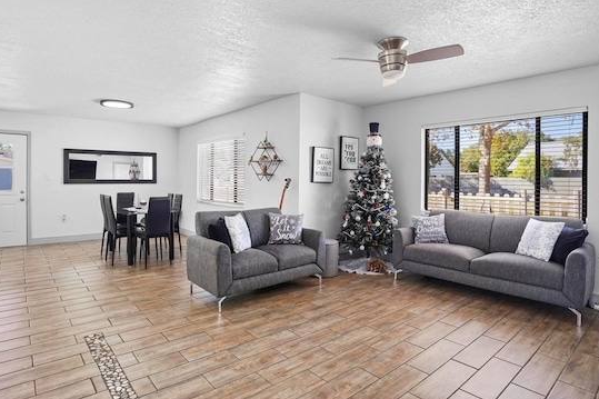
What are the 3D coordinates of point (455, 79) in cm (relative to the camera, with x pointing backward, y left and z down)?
(-441, -193, -149)

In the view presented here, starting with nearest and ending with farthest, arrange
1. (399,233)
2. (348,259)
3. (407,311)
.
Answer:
(407,311)
(399,233)
(348,259)

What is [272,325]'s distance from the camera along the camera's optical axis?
10.6 feet

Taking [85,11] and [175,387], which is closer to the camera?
[175,387]

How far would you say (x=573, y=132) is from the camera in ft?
13.5

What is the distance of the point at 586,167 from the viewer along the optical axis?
400 centimetres

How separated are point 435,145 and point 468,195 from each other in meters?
0.90

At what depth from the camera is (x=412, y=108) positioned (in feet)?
18.0

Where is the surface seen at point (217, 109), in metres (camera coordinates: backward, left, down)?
(-6.39, 1.49, -1.63)

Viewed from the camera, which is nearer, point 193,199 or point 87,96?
point 87,96

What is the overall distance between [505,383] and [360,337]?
1.05 metres

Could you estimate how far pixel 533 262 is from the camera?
3614 millimetres

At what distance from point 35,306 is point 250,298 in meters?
2.17

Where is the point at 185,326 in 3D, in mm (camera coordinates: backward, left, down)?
(-3181, 1015, 1122)

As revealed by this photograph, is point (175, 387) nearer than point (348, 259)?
Yes

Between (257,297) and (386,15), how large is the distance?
3026 millimetres

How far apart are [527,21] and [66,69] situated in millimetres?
4730

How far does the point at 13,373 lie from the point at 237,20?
300cm

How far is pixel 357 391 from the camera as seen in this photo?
7.36ft

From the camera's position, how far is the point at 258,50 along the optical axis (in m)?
3.52

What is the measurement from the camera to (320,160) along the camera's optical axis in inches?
214

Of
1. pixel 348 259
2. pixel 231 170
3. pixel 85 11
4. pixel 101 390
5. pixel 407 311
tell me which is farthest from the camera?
pixel 231 170

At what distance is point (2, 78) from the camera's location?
14.5 ft
